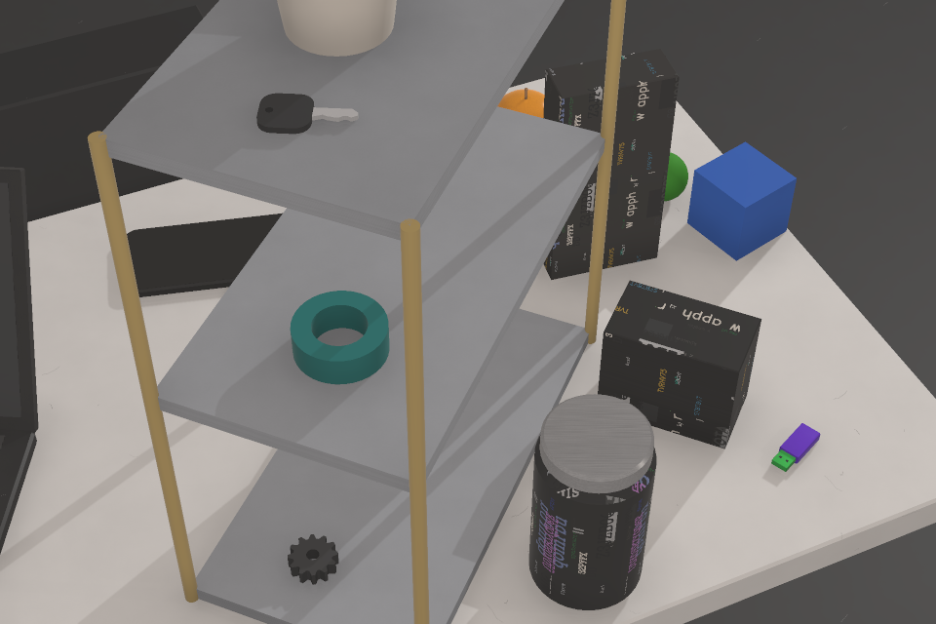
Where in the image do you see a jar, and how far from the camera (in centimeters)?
[591, 501], 94.1 centimeters

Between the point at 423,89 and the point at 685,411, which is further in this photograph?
the point at 685,411

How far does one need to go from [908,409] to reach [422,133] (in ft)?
1.74

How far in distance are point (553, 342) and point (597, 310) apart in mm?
40

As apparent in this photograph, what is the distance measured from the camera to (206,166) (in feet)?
2.45

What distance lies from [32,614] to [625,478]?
390 millimetres

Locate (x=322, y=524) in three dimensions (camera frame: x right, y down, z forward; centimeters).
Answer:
(-9.6, 14.0, 105.9)

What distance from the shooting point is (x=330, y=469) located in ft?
3.58

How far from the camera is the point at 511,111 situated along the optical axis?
1069mm

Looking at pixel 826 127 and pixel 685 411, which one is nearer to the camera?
pixel 685 411

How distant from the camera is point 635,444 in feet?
3.11

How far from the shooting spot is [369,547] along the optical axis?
104.6 cm

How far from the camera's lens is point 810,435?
3.667 ft

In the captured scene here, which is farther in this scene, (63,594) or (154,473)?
(154,473)

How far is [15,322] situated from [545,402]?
36.8cm

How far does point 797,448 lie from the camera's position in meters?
1.11

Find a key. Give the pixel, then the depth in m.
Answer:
(295, 113), 0.768 m

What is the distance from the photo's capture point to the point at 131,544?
3.478 feet

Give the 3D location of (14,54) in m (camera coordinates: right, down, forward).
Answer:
(-0.698, -0.397, 2.476)
